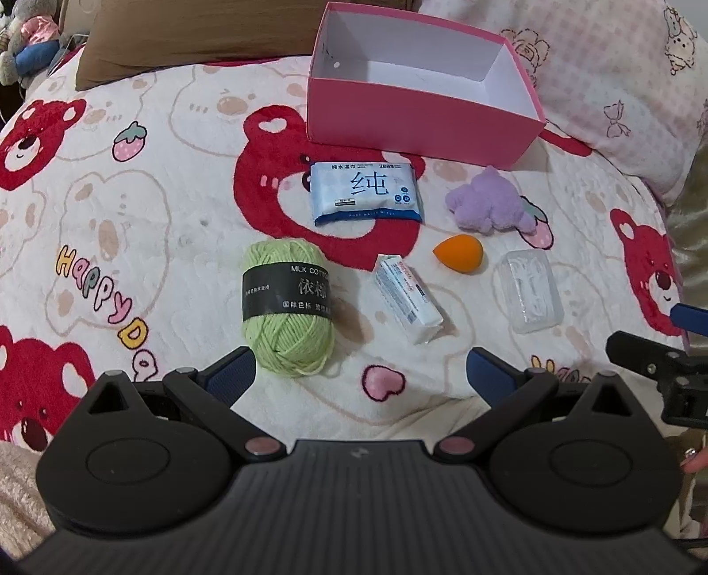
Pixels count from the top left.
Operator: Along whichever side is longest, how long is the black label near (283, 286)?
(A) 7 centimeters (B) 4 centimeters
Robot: A
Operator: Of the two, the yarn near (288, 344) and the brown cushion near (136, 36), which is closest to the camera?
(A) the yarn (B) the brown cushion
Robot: A
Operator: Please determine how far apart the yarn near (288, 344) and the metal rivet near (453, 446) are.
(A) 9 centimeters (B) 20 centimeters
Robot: B
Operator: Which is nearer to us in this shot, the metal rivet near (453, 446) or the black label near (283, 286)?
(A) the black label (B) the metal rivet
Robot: B
